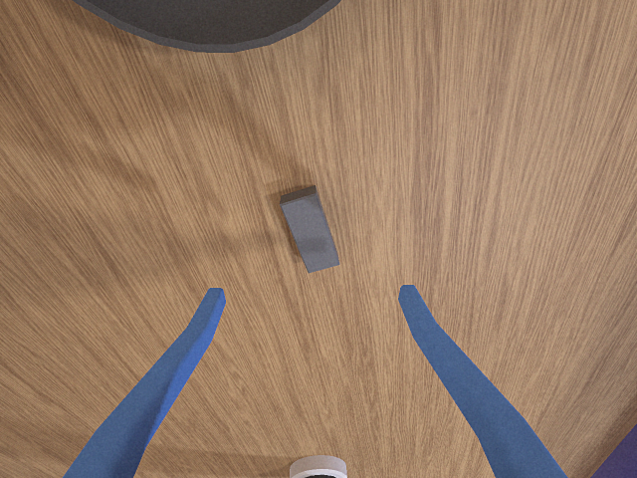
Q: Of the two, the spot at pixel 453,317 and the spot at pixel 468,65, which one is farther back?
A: spot at pixel 453,317
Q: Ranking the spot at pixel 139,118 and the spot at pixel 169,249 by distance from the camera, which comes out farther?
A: spot at pixel 169,249
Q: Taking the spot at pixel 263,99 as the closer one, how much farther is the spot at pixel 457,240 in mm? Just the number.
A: 59
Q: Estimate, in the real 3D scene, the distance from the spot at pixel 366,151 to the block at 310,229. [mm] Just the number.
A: 66
